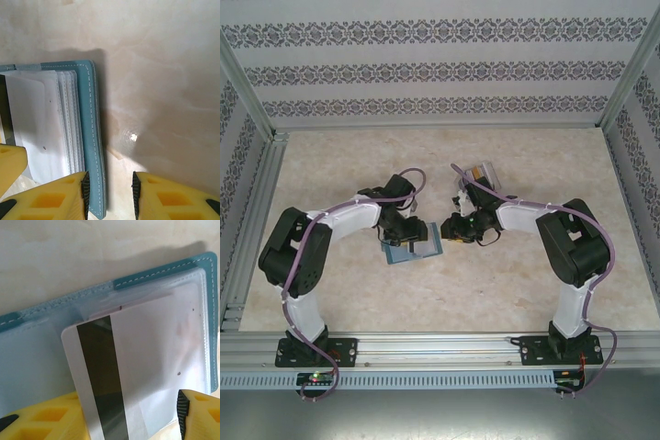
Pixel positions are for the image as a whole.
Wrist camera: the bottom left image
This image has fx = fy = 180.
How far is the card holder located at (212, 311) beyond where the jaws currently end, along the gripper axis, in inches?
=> About 1.8 inches
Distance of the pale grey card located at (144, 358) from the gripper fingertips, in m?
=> About 0.022 meters
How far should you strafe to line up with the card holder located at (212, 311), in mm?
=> Right by 50 millimeters
